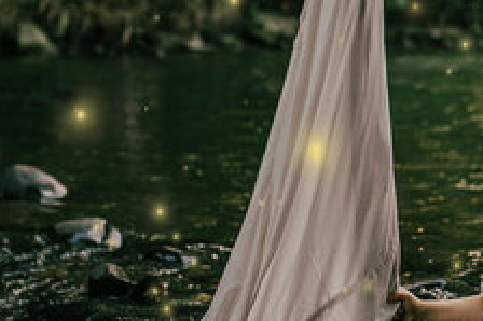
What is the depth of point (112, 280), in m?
4.54
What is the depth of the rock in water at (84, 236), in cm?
539.5
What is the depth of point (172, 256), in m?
5.12
